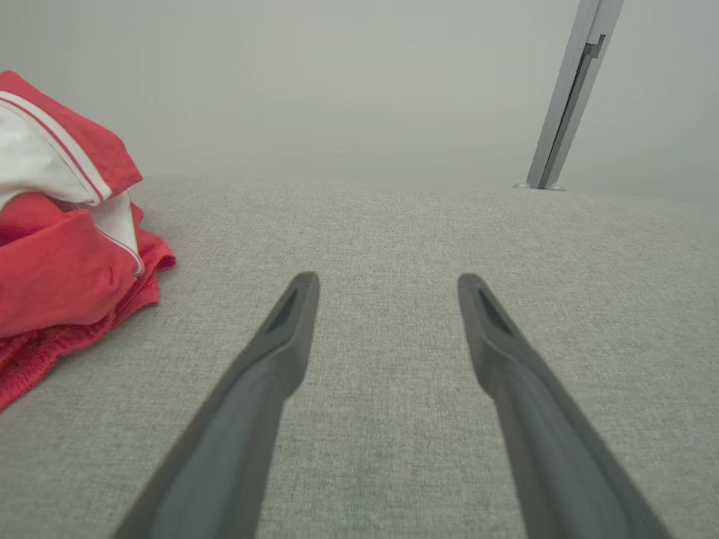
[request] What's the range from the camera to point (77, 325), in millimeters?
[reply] 219 millimeters
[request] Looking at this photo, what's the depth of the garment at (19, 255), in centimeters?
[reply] 18.2 centimeters
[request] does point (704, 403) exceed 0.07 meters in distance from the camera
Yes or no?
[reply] yes
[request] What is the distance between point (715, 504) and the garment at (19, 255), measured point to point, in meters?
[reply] 0.339 meters
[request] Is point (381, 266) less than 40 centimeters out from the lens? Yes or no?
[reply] yes
